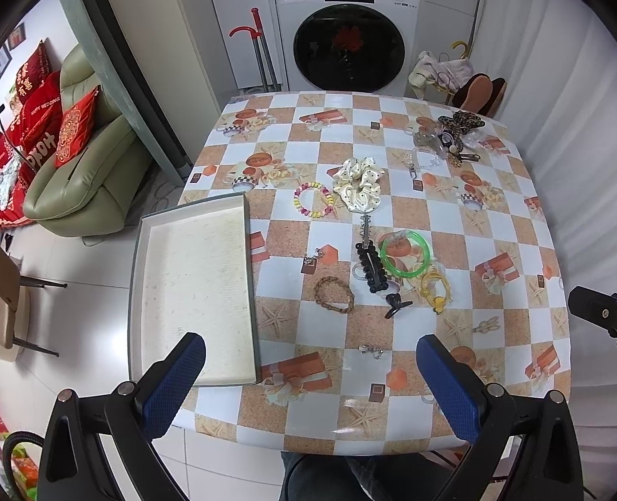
Relative to the spot at [271, 406], how far back does the spot at [428, 208] sit (cm)? Tell me briefly. Answer: Close to 11.4 centimetres.
The spot at [449, 106] and the spot at [428, 208]: distance (cm)? Tell me briefly. Answer: Approximately 38.6 centimetres.
At what distance from the camera does the spot at [222, 211] appear (cm)? Tell me briefly. Answer: Roughly 42.8 centimetres.
distance from camera to the spot at [440, 360] (cm)? Tell me briefly. Answer: Around 8.3 centimetres.
Depth reading at the spot at [316, 359] (cm)? Tell me briefly. Answer: 31.9 centimetres.
